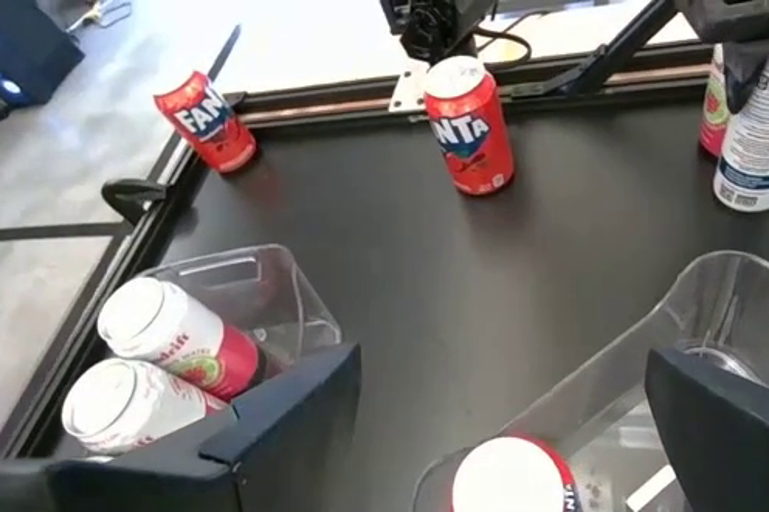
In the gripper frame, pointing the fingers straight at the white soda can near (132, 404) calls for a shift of 23.0 centimetres left and 13.4 centimetres down.
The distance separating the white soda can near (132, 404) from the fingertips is 32.6 centimetres.
